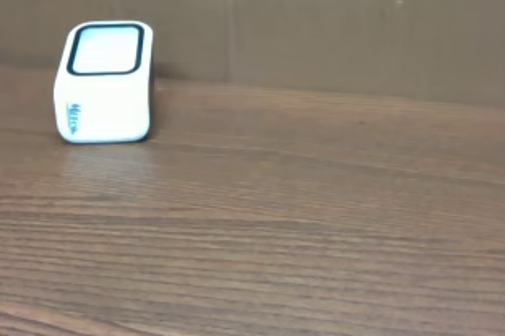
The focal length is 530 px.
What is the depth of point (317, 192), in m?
0.45
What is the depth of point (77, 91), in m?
0.50
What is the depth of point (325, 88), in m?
0.63
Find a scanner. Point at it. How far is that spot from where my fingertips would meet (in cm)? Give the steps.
Where the fingertips would meet: pixel (257, 298), depth ≈ 9.5 cm
Scanner: pixel (107, 81), depth ≈ 50.2 cm
Forward = object depth − fingertip depth = 50.2 − 9.5 = 40.7 cm
Right of the fingertips ≈ -14.3 cm
Down from the fingertips ≈ -5.7 cm
Total distance = √(forward² + right² + down²) = √(40.7² + (-14.3)² + (-5.7)²) = 43.5 cm
